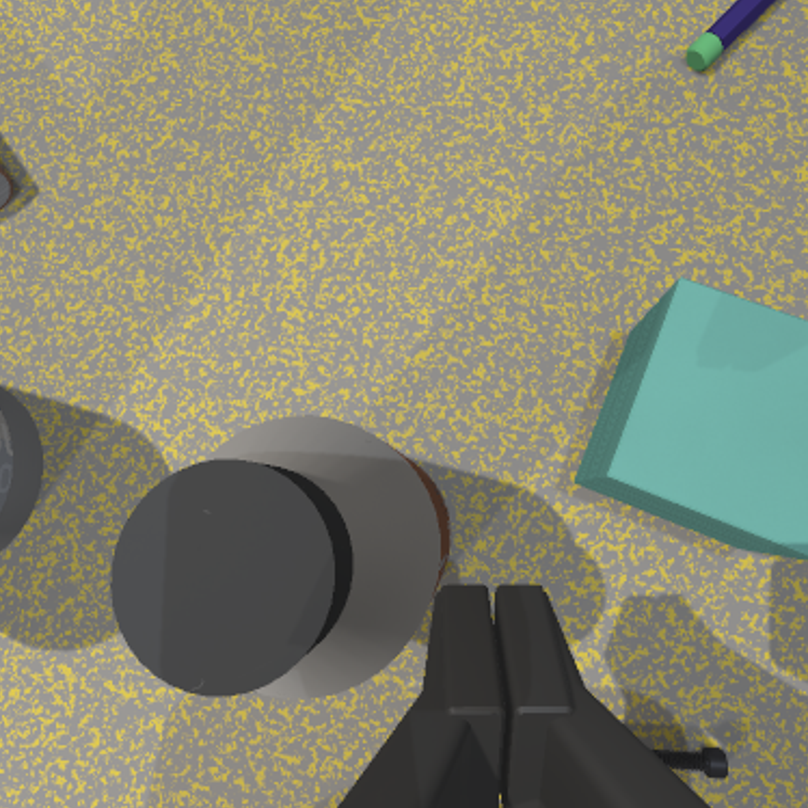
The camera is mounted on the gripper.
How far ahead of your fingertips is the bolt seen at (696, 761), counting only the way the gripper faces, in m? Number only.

0.046

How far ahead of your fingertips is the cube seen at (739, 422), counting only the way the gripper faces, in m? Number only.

0.061

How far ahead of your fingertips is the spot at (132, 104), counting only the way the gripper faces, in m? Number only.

0.190

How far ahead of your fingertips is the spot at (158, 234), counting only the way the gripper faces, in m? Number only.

0.159

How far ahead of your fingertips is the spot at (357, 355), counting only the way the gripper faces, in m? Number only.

0.128

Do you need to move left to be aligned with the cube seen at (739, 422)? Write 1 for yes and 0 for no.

0

